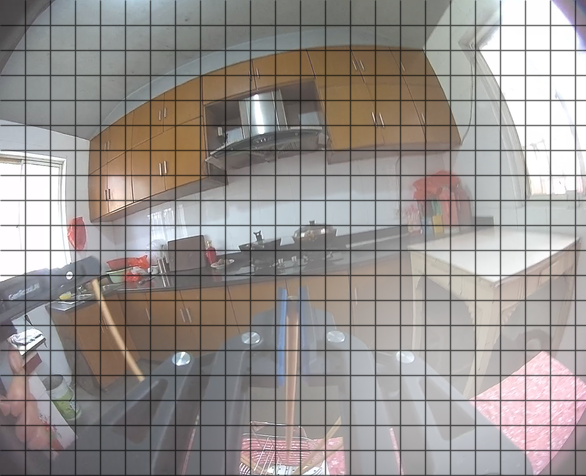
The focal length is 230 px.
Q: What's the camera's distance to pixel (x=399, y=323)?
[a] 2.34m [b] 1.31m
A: [b] 1.31m
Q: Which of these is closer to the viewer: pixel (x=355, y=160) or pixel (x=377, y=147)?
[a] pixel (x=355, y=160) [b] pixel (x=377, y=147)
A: [b] pixel (x=377, y=147)
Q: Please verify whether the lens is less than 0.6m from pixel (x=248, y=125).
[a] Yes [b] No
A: [b] No
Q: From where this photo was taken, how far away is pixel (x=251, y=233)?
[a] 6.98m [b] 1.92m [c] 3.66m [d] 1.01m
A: [b] 1.92m
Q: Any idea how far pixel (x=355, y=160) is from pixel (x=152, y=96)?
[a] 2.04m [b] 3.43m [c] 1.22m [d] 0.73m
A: [a] 2.04m
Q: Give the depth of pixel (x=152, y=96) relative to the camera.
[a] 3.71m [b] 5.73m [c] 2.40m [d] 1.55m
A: [d] 1.55m
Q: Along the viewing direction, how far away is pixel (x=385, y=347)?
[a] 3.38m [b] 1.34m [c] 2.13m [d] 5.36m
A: [b] 1.34m
